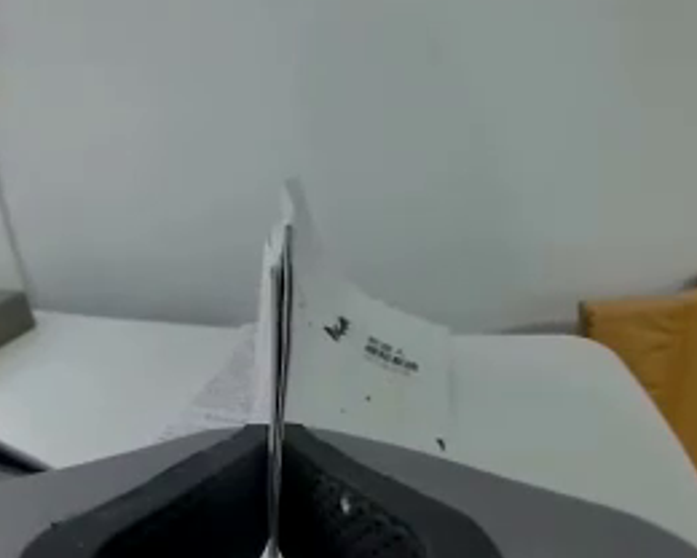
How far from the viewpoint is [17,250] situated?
1.918ft

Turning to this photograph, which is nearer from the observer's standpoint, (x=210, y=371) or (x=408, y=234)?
(x=210, y=371)

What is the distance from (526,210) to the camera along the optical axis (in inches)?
17.47

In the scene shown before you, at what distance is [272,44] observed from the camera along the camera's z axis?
0.41 meters

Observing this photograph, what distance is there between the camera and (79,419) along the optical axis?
260 mm

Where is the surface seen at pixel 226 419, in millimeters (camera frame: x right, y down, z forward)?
(-75, 91, 244)

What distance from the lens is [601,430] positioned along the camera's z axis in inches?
8.49

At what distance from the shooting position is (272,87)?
1.402ft

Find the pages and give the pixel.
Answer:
(274, 312)

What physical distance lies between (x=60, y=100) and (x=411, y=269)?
0.56m

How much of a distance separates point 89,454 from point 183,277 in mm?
347

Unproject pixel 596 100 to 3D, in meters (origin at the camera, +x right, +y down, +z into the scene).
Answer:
(0.272, -0.182, 0.389)

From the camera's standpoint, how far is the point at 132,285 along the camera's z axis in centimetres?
56.8

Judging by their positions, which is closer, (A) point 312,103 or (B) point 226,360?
(B) point 226,360

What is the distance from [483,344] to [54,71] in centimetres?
65.2

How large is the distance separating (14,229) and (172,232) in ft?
1.16

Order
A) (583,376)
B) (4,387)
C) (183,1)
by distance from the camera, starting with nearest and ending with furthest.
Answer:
1. (583,376)
2. (4,387)
3. (183,1)

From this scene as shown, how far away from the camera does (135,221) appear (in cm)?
52.4
